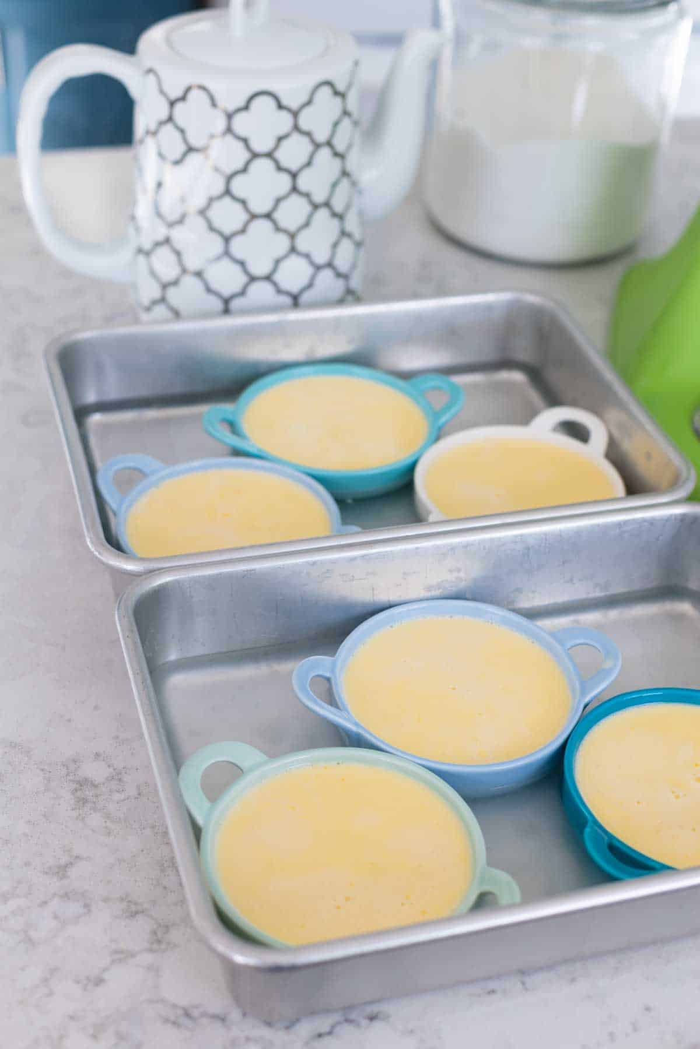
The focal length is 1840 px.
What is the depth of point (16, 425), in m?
1.08
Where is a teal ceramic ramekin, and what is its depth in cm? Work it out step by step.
Position in the image: (299, 760)
Opposite edges: (179, 786), (510, 877)
Span in the image = sqrt((510 - 179)**2 + (877 - 786)**2) = 343 px
Real span ~ 15.1 cm
Distance from the camera = focal length * real span / span in the image = 1840 * 15.1 / 343 = 81.0 cm
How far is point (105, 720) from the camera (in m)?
0.89
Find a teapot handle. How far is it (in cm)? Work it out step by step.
Position in the image: (31, 153)
Opposite edges: (63, 48), (78, 271)
Span in the image = sqrt((78 - 63)**2 + (271 - 48)**2) = 224 px
Real span ~ 12.5 cm
Distance from the camera = focal length * real span / span in the image = 1840 * 12.5 / 224 = 102.7 cm
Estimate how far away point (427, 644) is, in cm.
90.5
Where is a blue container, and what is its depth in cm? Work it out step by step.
Position in the image: (449, 770)
Opposite edges: (295, 688), (600, 692)
Span in the image = sqrt((600 - 295)**2 + (692 - 688)**2) = 305 px
Real span ~ 14.5 cm
Distance from the camera = focal length * real span / span in the image = 1840 * 14.5 / 305 = 87.5 cm
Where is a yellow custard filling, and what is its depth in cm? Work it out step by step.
Position in the image: (341, 854)
Opposite edges: (215, 856), (469, 849)
Span in the image = sqrt((469 - 215)**2 + (856 - 849)**2) = 254 px
Real span ~ 11.0 cm
Distance from the camera = focal length * real span / span in the image = 1840 * 11.0 / 254 = 79.7 cm
